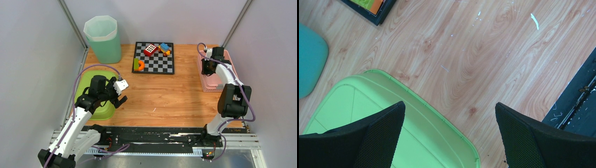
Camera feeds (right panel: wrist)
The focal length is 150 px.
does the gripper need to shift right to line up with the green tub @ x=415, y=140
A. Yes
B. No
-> B.
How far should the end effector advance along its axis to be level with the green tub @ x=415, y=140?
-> 0.6 centimeters
